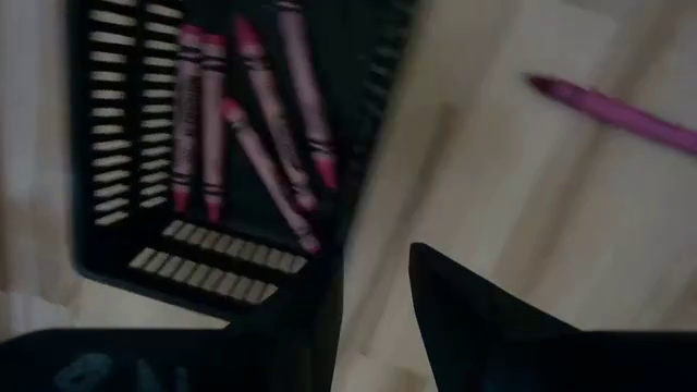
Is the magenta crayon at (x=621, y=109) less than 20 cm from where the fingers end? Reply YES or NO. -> YES
